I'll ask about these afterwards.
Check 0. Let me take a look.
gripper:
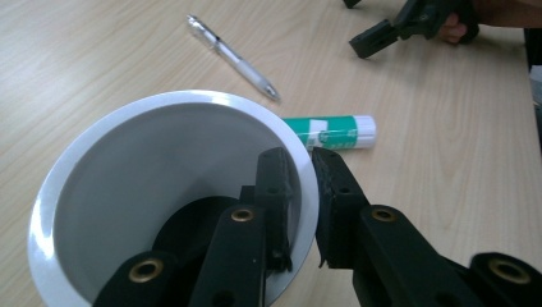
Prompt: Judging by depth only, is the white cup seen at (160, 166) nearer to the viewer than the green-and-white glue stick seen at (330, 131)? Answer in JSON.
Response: {"answer": true}

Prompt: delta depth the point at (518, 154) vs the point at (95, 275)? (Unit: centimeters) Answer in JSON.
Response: {"answer_cm": 14.7}

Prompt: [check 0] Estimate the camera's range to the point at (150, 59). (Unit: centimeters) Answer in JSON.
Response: {"answer_cm": 26.3}

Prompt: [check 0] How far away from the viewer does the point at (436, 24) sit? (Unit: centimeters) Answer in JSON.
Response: {"answer_cm": 23.6}

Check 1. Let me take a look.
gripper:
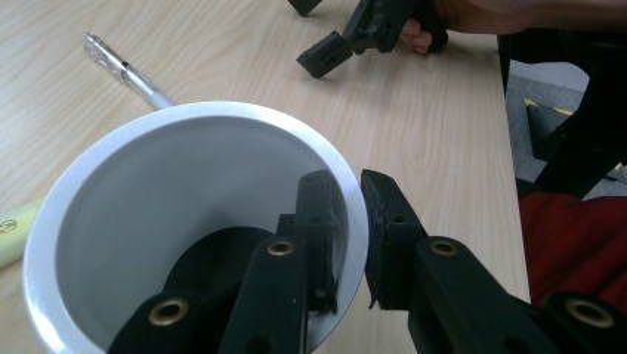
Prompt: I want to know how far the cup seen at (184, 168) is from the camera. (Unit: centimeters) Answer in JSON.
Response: {"answer_cm": 11.4}

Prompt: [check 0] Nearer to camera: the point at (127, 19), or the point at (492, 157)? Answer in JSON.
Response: {"answer": "point at (492, 157)"}

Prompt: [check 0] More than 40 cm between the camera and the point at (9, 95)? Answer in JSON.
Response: {"answer": false}

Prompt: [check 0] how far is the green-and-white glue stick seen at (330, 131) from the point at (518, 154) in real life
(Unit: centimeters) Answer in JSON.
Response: {"answer_cm": 17.1}

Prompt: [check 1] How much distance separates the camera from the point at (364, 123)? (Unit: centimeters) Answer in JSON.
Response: {"answer_cm": 25.3}

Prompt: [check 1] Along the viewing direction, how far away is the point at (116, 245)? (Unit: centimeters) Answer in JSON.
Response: {"answer_cm": 9.8}

